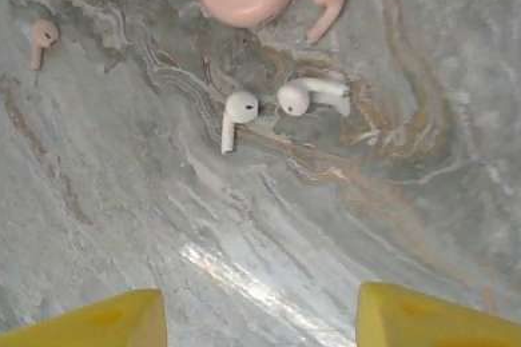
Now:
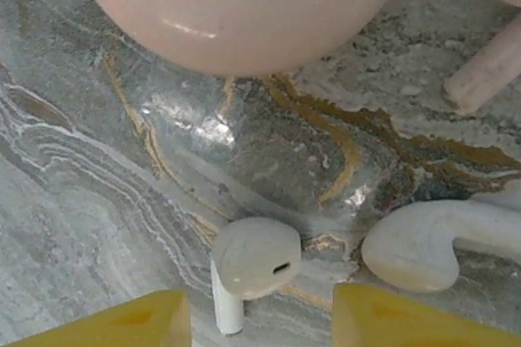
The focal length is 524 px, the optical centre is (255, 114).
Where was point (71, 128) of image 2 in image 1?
[178, 67]
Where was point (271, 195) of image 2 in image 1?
[250, 87]
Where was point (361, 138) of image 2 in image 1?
[282, 60]
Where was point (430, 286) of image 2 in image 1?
[301, 112]
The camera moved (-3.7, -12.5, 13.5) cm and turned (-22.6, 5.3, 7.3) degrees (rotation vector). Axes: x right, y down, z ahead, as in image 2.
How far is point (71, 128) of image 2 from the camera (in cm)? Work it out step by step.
Match in image 1: (178, 67)
Lens distortion: small
Corrected for the turn = (178, 67) rotated by (22.6, -5.3, -7.3) degrees = (94, -148)
Shift in y = -148 - 128 = -276 px
Pixels from centre = -148 - 114 = -262 px
Depth = (focal length * move down - pixels from centre * move ahead) / shift = (524 * (-12.5) - (-262) * 13.5) / (-276) = (-6550 - (-3537)) / (-276) = -3013 / (-276) = 10.9 cm
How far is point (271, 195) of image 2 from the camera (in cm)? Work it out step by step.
Match in image 1: (250, 87)
Lens distortion: small
Corrected for the turn = (250, 87) rotated by (22.6, -5.3, -7.3) degrees = (180, -133)
Shift in y = -133 - 195 = -328 px
Pixels from centre = -133 - 114 = -247 px
Depth = (focal length * move down - pixels from centre * move ahead) / shift = (524 * (-12.5) - (-247) * 13.5) / (-328) = (-6550 - (-3334.5)) / (-328) = -3215.5 / (-328) = 9.8 cm
